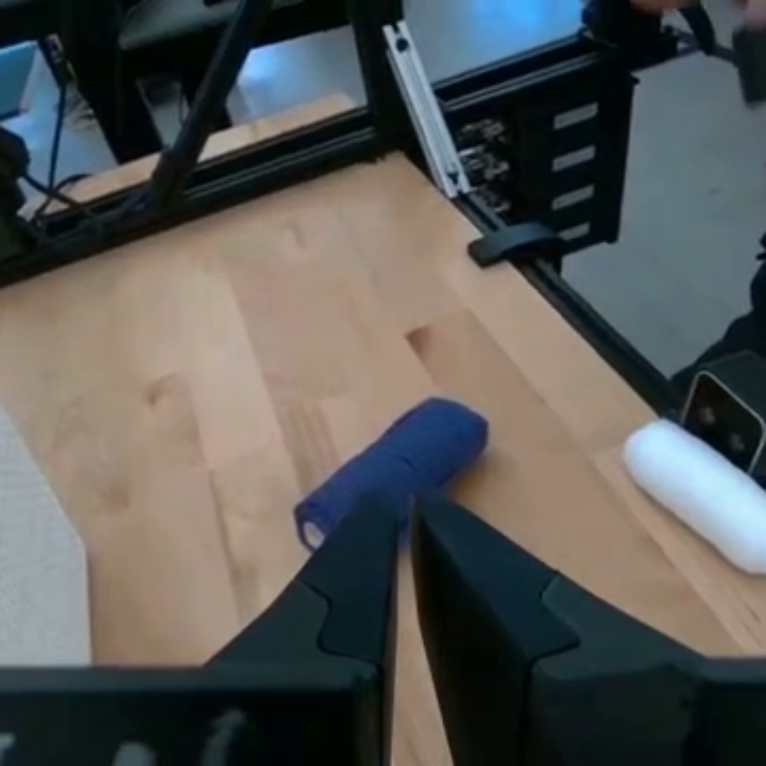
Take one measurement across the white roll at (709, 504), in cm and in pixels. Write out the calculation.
Real size ≈ 3.0 cm
Opposite edges: (691, 526), (737, 470)
Size in pixels = √((737 − 691)² + (526 − 470)²) = 72 px
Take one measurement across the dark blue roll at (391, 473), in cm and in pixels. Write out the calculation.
Real size ≈ 10.5 cm
Opposite edges: (303, 540), (473, 412)
Size in pixels = √((473 − 303)² + (540 − 412)²) = 213 px
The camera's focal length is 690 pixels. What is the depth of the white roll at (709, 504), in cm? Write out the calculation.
Distance = focal length × real size / size in pixels = 690 × 3.0 / 72 = 28.8 cm
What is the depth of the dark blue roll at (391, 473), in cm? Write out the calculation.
Distance = focal length × real size / size in pixels = 690 × 10.5 / 213 = 34.0 cm
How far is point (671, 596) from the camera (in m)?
0.283
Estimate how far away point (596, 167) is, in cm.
67.4
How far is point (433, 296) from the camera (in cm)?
45.9
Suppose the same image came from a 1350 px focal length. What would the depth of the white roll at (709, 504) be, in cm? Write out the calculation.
Distance = focal length × real size / size in pixels = 1350 × 3.0 / 72 = 56.2 cm
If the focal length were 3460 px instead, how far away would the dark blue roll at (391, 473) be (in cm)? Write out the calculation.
Distance = focal length × real size / size in pixels = 3460 × 10.5 / 213 = 170.6 cm
